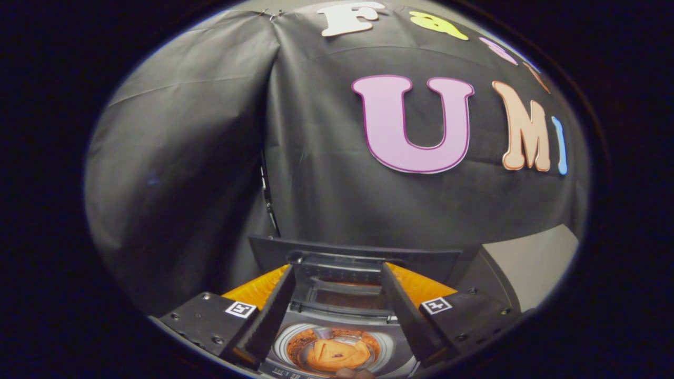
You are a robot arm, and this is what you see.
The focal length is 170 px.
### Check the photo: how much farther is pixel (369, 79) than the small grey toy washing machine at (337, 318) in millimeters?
That's about 45 millimeters.

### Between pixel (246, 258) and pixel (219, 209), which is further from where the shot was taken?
Pixel (246, 258), I'd say.

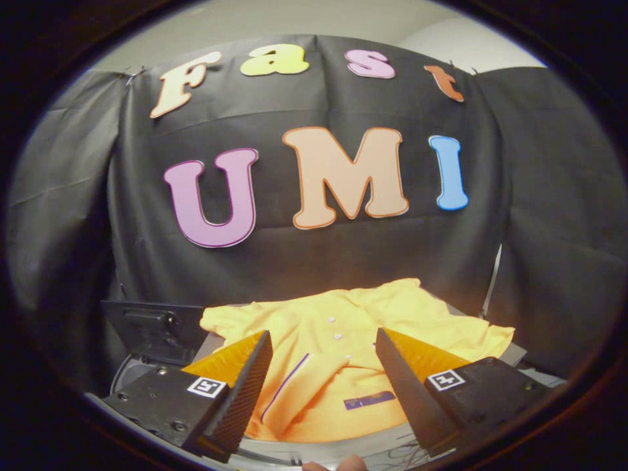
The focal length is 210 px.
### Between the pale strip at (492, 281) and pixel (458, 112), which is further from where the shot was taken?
The pale strip at (492, 281), I'd say.

